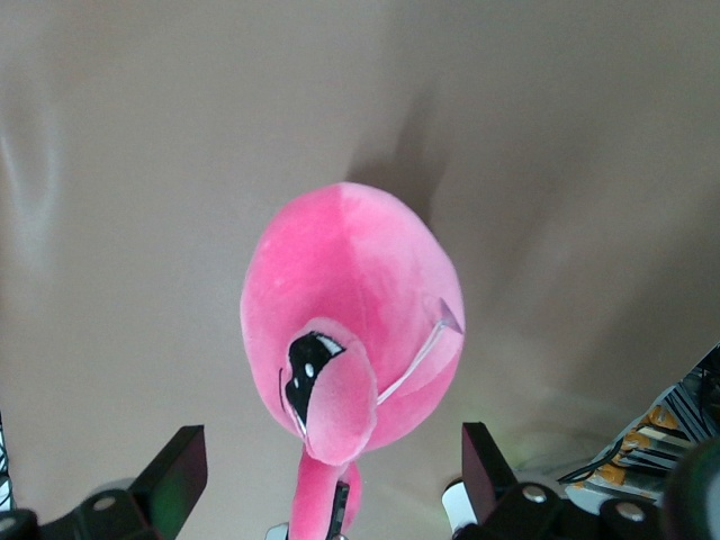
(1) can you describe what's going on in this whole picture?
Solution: a pink plush with a rounded body and a black patch on its face sits on a plain, light greyish-beige surface. two dark gripper fingers come in from the bottom corners, spread apart. there's some blurry clutter with black cables and orange bits at the lower right.
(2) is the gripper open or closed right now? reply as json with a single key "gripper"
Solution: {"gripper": "open"}
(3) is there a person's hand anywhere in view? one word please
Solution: no
(4) Which is farther out, the pink toy near (350, 293) or the spot at (693, 71)?
Solution: the spot at (693, 71)
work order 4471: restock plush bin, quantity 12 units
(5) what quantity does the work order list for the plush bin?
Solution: 12 units
